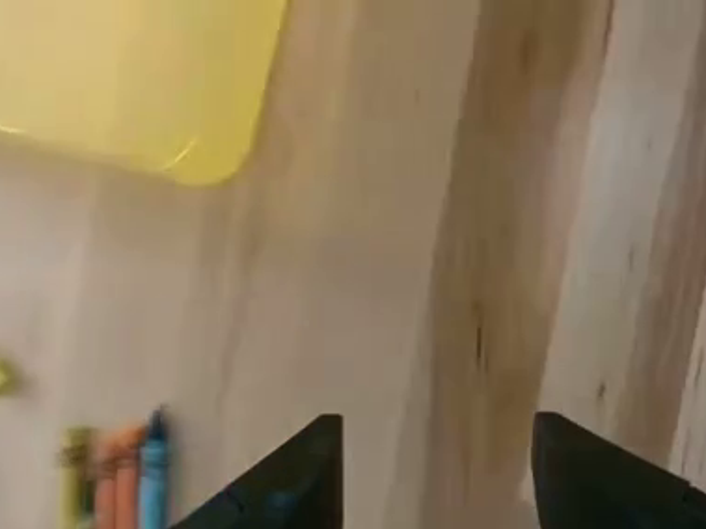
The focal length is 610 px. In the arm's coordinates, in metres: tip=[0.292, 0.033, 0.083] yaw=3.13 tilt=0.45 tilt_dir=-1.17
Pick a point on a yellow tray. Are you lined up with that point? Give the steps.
Yellow tray: at (125, 81)
Spot straight below the gripper: (472, 415)
Error right in the picture: about -0.128 m
Error up in the picture: about 0.125 m
Picture right, in the arm's axes = (cos(yaw), sin(yaw)) = (cos(3.13), sin(3.13)) = (-1.000, 0.012)
Picture up, in the arm's axes = (-sin(yaw), cos(yaw)) = (-0.012, -1.000)
Move = error right * picture right + error up * picture up = -0.128 * (-1.000, 0.012) + 0.125 * (-0.012, -1.000) = (0.127, -0.127) m
New position = tip + move = (0.292, 0.033) + (0.127, -0.127) = (0.419, -0.094) m
Length of the move = sqrt(0.127^2 + (-0.127)^2) = 0.180 m
Lined up (within 0.02 m)? 0.180 >= 0.02, so no
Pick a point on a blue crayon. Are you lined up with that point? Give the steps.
Blue crayon: at (153, 455)
Spot straight below the gripper: (472, 415)
Error right in the picture: about -0.117 m
Error up in the picture: about -0.016 m
Picture right, in the arm's axes = (cos(yaw), sin(yaw)) = (cos(3.13), sin(3.13)) = (-1.000, 0.012)
Picture up, in the arm's axes = (-sin(yaw), cos(yaw)) = (-0.012, -1.000)
Move = error right * picture right + error up * picture up = -0.117 * (-1.000, 0.012) + (-0.016) * (-0.012, -1.000) = (0.117, 0.015) m
New position = tip + move = (0.292, 0.033) + (0.117, 0.015) = (0.409, 0.048) m
Length of the move = sqrt(0.117^2 + 0.015^2) = 0.118 m
Lined up (within 0.02 m)? 0.118 >= 0.02, so no
